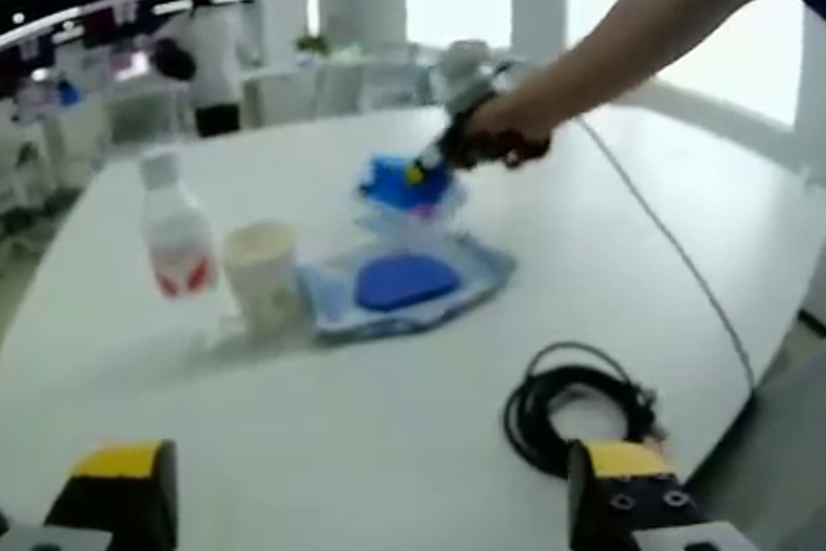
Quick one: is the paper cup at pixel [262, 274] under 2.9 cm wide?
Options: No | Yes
No
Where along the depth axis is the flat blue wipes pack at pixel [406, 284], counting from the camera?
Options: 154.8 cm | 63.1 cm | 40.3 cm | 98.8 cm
40.3 cm
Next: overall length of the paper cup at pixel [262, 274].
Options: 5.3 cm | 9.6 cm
9.6 cm
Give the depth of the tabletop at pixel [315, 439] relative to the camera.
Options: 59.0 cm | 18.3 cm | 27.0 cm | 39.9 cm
27.0 cm
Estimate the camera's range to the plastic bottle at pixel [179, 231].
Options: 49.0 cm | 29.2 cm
29.2 cm
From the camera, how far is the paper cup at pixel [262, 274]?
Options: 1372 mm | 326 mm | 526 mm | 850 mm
326 mm
